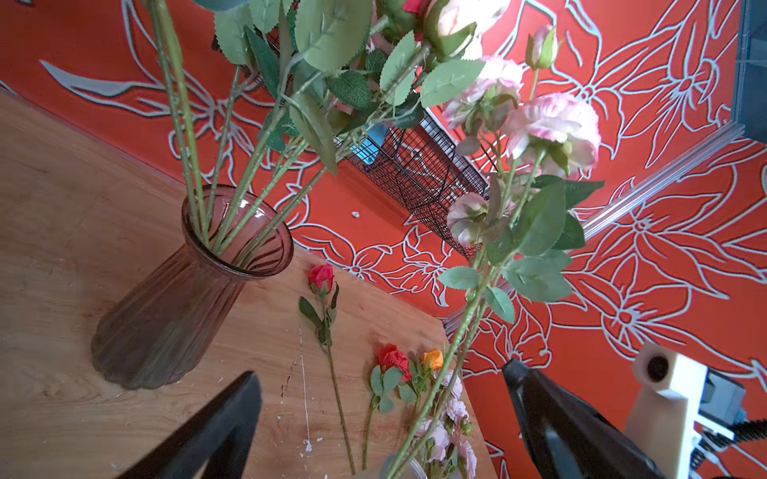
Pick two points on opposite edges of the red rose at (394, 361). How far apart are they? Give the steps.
Actual size ~ 8.4 cm
Endpoints: (380, 349), (411, 376)
Apparent size = sqrt((411 - 380)**2 + (376 - 349)**2) = 41 px
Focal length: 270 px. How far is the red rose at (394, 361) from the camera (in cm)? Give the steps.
Depth = focal length * actual size / apparent size = 270 * 8.4 / 41 = 55.3 cm
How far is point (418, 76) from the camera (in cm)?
23.0
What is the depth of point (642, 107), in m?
0.61
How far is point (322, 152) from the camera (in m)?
0.19
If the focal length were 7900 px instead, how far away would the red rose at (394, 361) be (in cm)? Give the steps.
Depth = focal length * actual size / apparent size = 7900 * 8.4 / 41 = 1618.5 cm
